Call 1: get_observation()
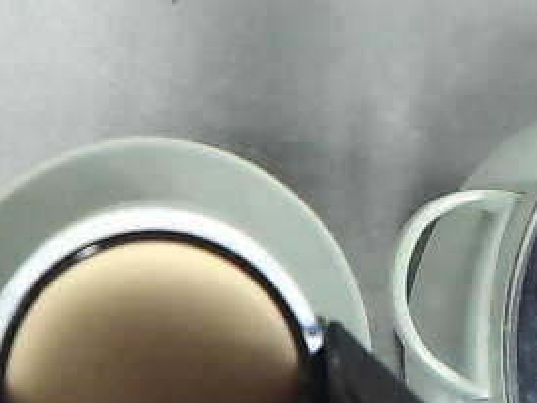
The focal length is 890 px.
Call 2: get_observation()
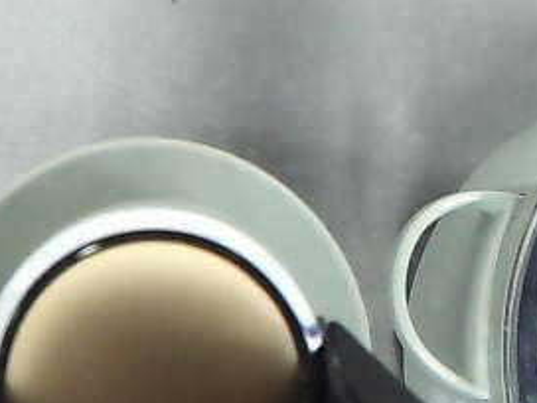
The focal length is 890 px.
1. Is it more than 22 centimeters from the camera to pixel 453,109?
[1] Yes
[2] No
1
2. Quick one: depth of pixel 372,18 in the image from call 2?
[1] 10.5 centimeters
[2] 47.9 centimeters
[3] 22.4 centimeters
2
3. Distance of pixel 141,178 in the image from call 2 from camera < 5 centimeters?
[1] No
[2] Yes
1
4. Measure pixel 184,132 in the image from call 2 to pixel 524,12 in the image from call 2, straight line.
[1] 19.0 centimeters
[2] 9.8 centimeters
1
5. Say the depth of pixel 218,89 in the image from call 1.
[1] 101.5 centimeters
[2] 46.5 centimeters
2
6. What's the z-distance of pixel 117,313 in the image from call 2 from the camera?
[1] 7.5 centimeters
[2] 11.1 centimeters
2
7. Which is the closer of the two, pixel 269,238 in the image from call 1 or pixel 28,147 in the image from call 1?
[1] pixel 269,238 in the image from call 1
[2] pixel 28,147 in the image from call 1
1
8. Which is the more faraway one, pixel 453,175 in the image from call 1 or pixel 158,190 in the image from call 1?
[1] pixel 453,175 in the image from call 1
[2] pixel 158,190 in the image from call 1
1
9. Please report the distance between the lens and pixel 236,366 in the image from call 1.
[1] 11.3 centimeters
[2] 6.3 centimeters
1
